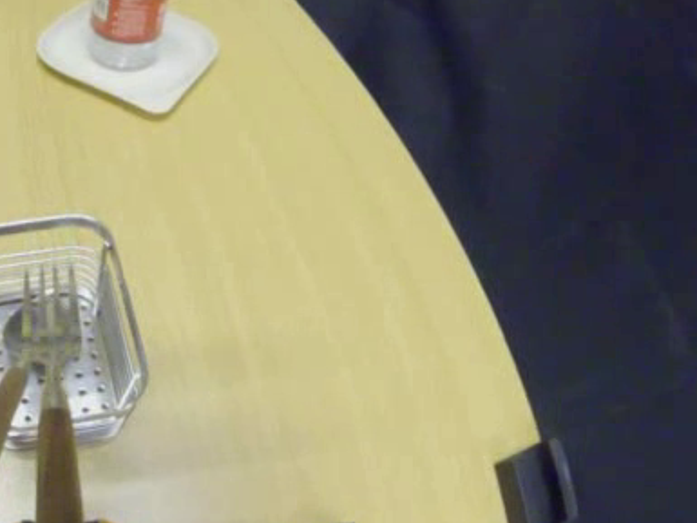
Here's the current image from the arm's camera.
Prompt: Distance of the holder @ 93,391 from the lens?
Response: Depth: 0.29 m.

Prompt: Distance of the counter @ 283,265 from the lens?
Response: Depth: 0.39 m.

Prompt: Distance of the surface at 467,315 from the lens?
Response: Depth: 0.43 m.

